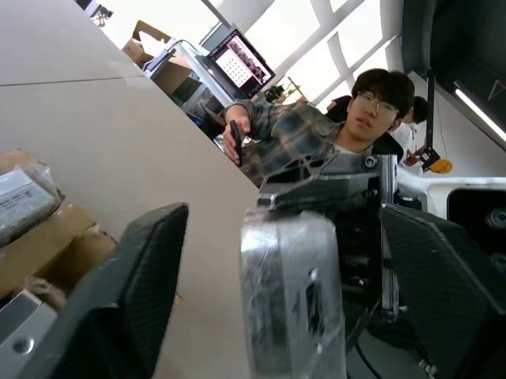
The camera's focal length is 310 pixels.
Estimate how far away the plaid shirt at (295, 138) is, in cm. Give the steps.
True size ≈ 29.6 cm
Edges: (248, 143), (336, 134)
Size in pixels = √((336 - 248)² + (143 - 134)²) = 88 px
Depth = focal length × true size / size in pixels = 310 × 29.6 / 88 = 104.3 cm
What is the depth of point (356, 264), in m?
0.139
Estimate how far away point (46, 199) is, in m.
0.160
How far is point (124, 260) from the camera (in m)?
0.065
